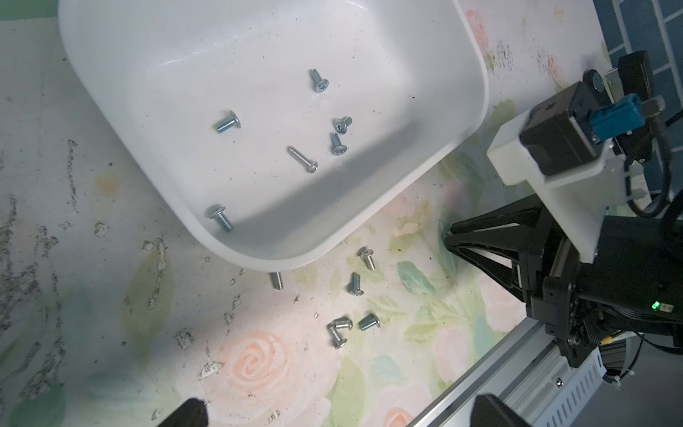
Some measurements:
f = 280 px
For this image, determine the depth of the desktop at pixel [80, 320]. 152 mm
How far away does point [381, 277] sit from the point where this was shot? 238 mm
Give me the range from the camera to the storage box at pixel [97, 96]. 120 mm
How far from the camera would you say point [271, 362] is? 190 mm
